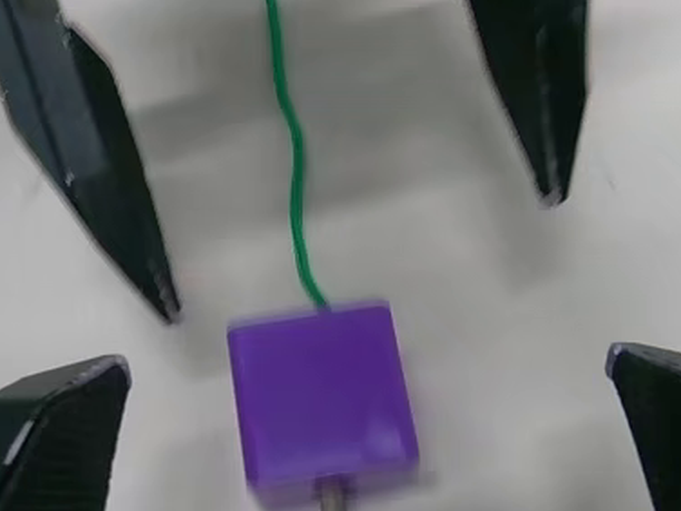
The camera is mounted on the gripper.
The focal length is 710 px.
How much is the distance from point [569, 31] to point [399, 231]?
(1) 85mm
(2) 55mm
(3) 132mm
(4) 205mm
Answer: (2)
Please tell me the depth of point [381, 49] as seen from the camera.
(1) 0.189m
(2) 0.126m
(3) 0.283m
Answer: (1)
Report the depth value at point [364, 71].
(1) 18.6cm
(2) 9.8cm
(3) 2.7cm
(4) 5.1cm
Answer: (1)
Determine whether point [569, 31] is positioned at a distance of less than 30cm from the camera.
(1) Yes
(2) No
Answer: (1)
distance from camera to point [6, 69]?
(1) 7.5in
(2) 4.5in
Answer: (2)
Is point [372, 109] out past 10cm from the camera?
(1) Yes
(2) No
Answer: (1)
